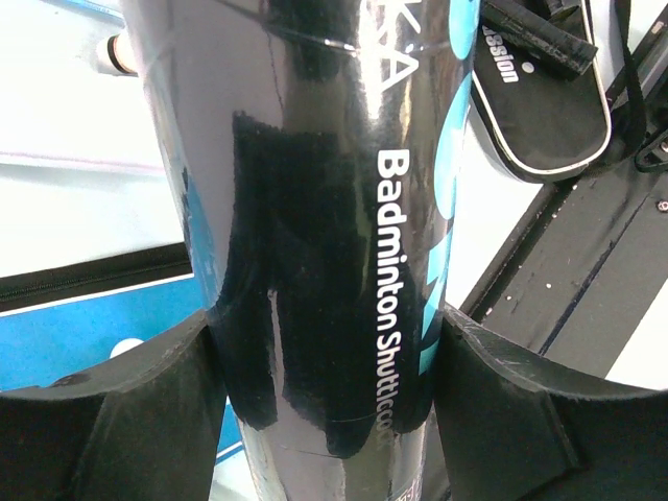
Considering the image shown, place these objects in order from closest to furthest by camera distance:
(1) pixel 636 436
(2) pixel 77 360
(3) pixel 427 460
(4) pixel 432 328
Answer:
(1) pixel 636 436, (4) pixel 432 328, (2) pixel 77 360, (3) pixel 427 460

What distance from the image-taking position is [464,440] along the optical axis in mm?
98

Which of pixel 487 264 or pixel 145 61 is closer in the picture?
pixel 145 61

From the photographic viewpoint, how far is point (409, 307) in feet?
0.290

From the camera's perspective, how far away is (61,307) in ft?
0.969

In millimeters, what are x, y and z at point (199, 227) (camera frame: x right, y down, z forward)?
(-28, -5, 82)

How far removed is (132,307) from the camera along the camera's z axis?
301mm

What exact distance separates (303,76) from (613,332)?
0.392m

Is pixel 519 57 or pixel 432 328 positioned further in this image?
pixel 519 57

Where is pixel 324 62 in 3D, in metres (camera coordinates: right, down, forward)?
(-0.002, -0.029, 0.061)

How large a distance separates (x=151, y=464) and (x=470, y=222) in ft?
1.043

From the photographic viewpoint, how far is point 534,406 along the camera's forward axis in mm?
63

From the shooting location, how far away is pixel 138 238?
0.315m

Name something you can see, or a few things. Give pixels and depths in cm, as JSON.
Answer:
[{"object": "black shuttlecock tube", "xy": [313, 209], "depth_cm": 7.2}]

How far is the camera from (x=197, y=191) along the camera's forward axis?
0.253 ft

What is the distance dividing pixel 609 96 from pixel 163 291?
419 mm

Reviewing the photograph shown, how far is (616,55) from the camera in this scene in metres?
0.372
